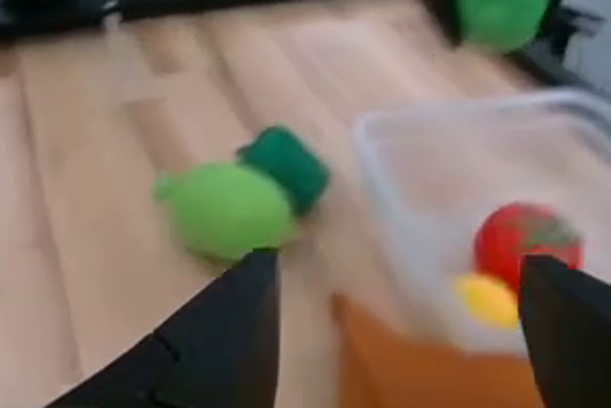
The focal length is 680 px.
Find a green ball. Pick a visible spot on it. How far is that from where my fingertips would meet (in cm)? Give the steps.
Where the fingertips would meet: at (396, 282), depth ≈ 10.9 cm
Green ball: at (226, 204), depth ≈ 35.7 cm
Forward = object depth − fingertip depth = 35.7 − 10.9 = 24.8 cm
Right of the fingertips ≈ -6.6 cm
Down from the fingertips ≈ 0.0 cm
Straight-line distance = √(forward² + right² + down²) = √(24.8² + (-6.6)² + 0.0²) = 25.7 cm
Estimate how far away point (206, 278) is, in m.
0.36
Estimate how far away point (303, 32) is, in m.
0.61
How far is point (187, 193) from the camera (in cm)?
36.4
